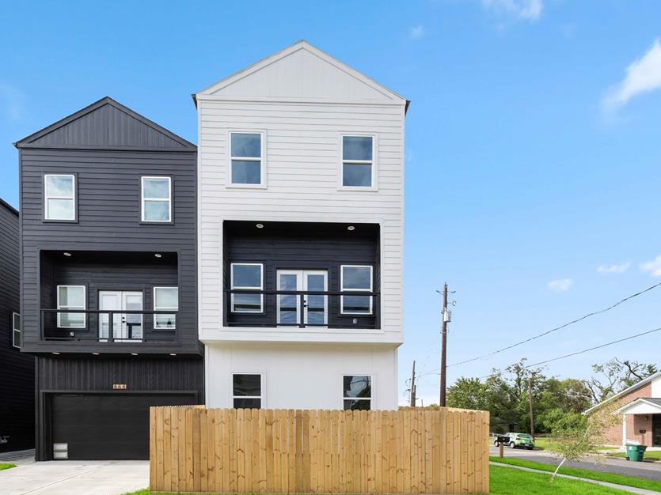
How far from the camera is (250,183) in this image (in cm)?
1469

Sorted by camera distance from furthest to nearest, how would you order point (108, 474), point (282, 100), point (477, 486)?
point (282, 100), point (108, 474), point (477, 486)

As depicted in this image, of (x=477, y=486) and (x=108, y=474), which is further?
(x=108, y=474)

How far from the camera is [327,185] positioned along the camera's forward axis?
48.5 feet

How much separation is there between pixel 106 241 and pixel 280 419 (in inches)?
329

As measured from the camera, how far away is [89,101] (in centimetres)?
1589

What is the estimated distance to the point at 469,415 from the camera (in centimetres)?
1064

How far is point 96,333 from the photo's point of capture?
15964mm

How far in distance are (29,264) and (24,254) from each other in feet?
1.13

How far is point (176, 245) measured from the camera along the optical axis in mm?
15389

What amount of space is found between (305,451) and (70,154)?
11.5 m

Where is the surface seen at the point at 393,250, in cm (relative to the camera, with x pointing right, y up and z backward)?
(179, -8, -1464)

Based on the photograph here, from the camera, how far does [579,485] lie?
1309 centimetres

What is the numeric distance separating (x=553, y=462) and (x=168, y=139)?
848 inches

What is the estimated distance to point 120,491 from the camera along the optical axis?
1058cm

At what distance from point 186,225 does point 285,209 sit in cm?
327

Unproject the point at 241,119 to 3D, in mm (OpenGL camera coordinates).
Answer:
(-2615, 3750, -14861)

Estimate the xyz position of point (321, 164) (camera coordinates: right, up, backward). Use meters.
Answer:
(-0.28, 2.42, -14.85)

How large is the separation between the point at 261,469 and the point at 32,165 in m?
11.6

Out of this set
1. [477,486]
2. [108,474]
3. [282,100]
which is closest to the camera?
[477,486]

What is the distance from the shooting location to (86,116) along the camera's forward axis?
621 inches

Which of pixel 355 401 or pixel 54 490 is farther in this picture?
pixel 355 401

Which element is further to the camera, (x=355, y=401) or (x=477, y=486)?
(x=355, y=401)
